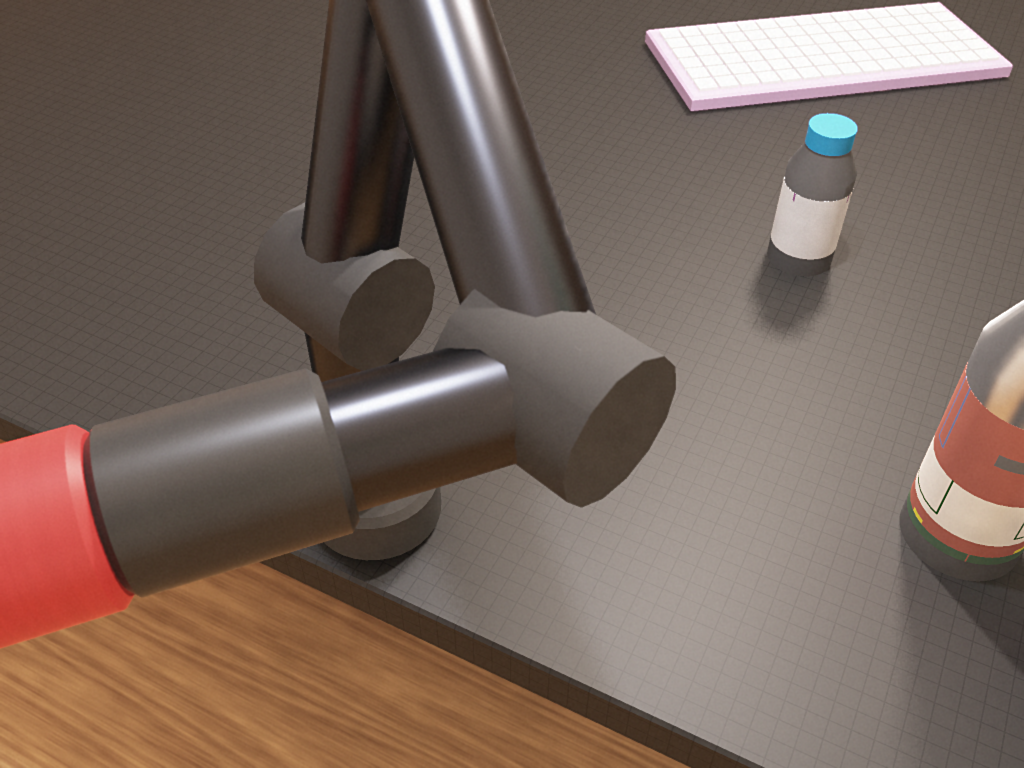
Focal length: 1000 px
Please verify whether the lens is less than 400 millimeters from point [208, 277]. no
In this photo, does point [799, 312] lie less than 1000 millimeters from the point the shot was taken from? yes
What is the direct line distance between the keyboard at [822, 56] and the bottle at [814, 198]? approximately 303 millimeters
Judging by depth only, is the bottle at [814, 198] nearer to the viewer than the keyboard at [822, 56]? yes
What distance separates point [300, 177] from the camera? approximately 786 millimeters
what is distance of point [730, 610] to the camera approximately 510 millimeters
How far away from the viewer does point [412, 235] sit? approximately 733 millimeters
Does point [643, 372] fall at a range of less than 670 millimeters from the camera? yes
